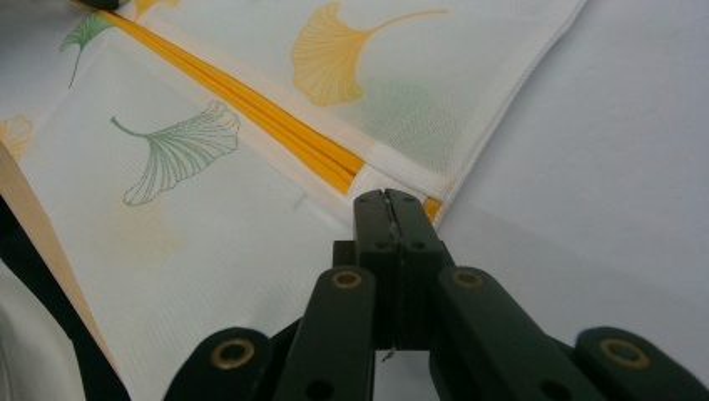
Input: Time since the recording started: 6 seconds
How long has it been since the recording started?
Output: It has been 6 seconds since the recording started.
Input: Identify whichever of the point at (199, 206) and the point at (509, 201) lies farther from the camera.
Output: The point at (199, 206)
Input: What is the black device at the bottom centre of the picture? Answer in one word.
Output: Gripper
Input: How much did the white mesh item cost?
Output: Can't tell from the photo.
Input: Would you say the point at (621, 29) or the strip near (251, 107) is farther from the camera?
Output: The strip near (251, 107)
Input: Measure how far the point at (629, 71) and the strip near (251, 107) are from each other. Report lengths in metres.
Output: 0.129 m
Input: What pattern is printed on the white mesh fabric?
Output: It has fan-shaped leaves printed in yellow and green.
